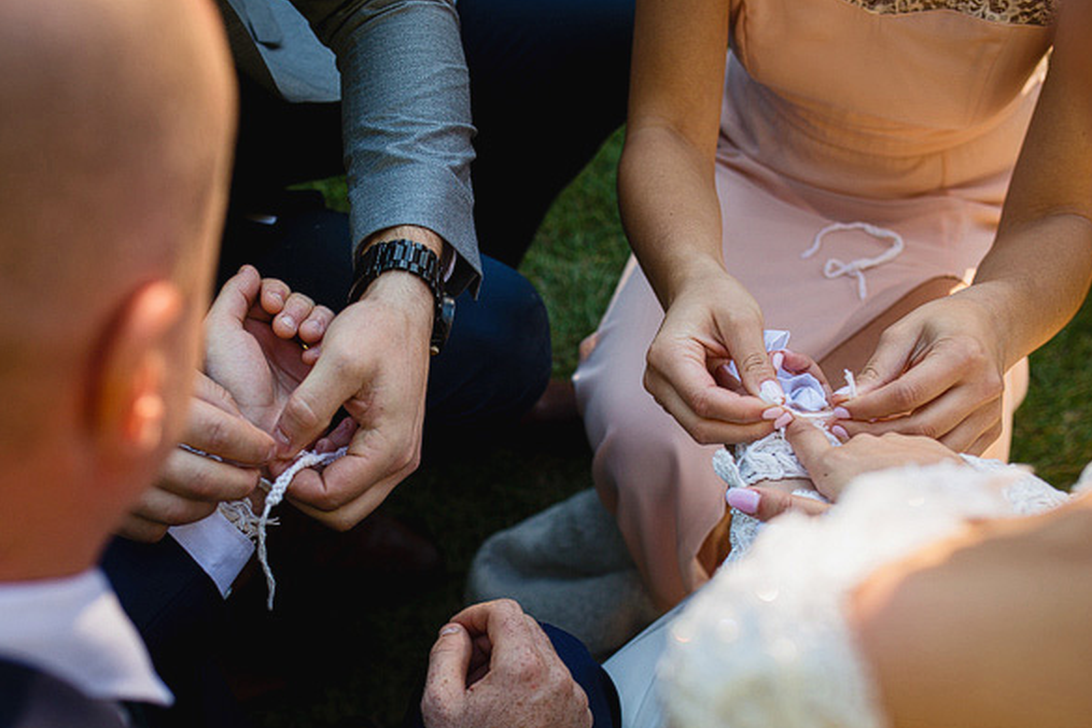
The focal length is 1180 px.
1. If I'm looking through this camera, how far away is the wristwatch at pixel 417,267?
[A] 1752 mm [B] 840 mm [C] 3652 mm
B
